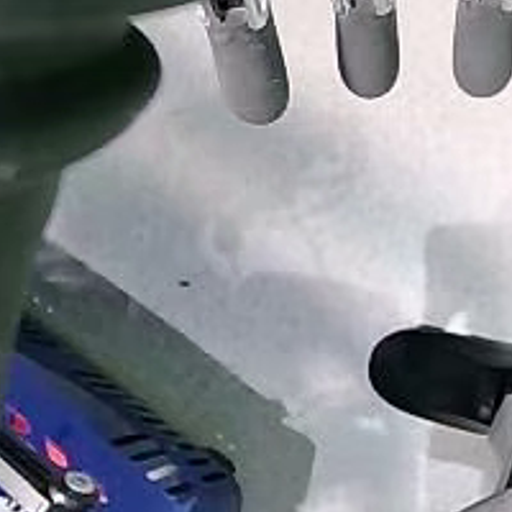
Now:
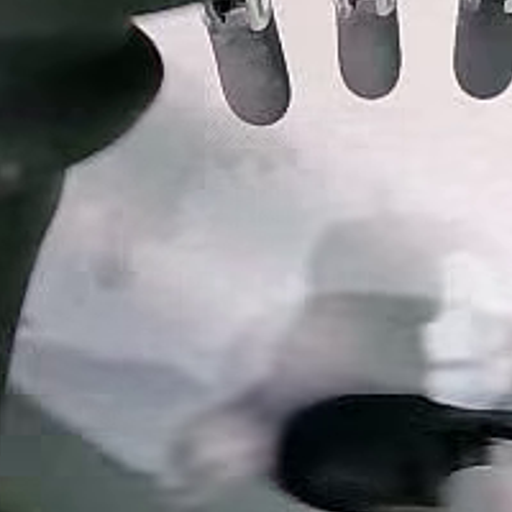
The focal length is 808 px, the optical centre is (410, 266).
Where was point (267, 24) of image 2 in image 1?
on the gripper
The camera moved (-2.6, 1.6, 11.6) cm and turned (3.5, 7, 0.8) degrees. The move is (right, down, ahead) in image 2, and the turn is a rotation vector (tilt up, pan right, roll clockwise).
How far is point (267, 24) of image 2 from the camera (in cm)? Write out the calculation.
Same point in image 1: it moves with the camera, so can't triangulate
Estimated depth ≈ 16.4 cm
